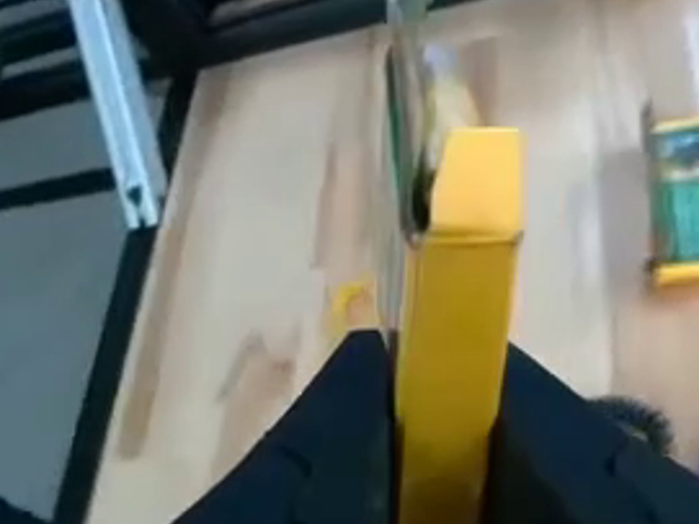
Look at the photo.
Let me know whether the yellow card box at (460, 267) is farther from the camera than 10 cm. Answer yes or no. no
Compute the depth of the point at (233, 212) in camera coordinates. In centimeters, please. about 43.6 cm
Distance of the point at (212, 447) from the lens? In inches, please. about 14.6 in
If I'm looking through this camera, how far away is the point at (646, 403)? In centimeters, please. about 29.8 cm
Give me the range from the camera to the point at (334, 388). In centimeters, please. about 8.7 cm
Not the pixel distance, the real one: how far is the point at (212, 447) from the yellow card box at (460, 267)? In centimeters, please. about 31.4 cm
